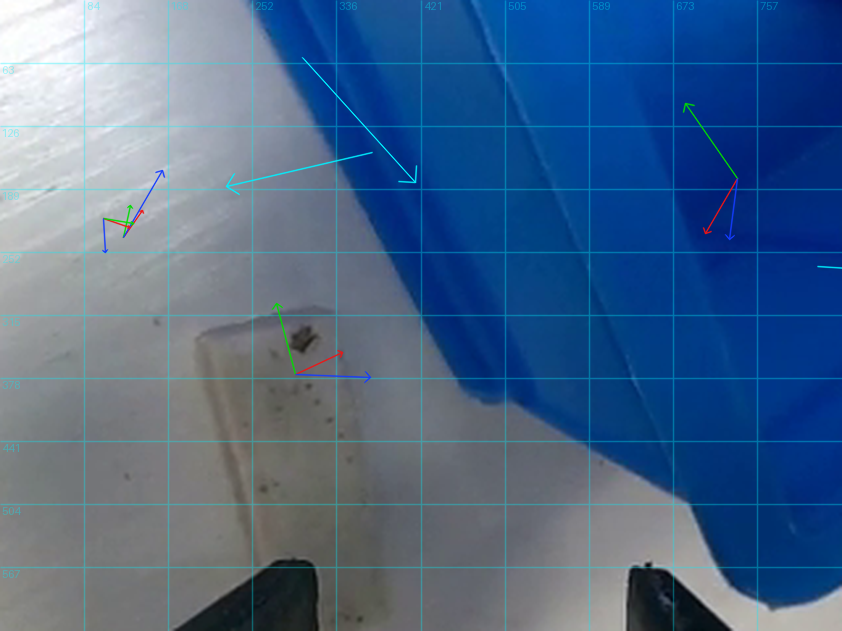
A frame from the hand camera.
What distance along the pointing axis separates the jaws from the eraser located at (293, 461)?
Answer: 2.2 cm
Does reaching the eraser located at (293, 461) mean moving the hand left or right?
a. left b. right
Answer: a
